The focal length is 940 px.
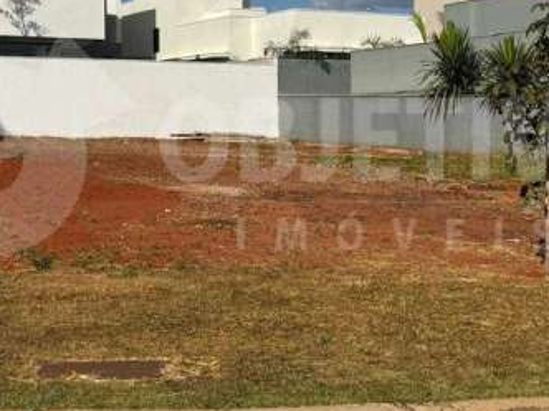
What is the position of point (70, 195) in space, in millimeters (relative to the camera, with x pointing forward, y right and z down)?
(16571, -3588, -177)

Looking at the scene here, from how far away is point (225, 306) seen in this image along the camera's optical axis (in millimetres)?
8559

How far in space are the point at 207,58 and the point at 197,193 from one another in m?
38.0

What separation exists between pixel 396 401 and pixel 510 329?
7.77 feet

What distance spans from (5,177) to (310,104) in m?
17.6

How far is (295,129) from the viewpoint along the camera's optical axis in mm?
36088

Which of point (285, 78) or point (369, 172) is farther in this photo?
point (285, 78)

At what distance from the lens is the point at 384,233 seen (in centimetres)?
1327

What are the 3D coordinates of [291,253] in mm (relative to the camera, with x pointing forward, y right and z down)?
(11436, 208, 572)

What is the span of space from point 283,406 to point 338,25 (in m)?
51.3

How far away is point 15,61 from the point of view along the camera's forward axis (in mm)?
31083

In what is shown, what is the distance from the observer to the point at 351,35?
5610 cm

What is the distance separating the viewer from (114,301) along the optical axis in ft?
28.6

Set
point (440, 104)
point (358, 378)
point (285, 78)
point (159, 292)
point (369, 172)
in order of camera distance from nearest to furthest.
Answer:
point (358, 378), point (159, 292), point (369, 172), point (440, 104), point (285, 78)

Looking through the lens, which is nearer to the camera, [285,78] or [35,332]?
[35,332]

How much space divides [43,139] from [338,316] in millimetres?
24112

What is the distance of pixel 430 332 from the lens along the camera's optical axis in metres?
7.84

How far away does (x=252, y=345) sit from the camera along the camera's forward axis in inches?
286

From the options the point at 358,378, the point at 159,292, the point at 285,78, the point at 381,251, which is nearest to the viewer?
the point at 358,378

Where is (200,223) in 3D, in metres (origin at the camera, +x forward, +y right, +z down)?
(13.69, -1.06, 0.26)

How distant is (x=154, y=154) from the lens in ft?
89.1

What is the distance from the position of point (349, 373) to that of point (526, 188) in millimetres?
4875

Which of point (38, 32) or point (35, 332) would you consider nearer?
point (35, 332)
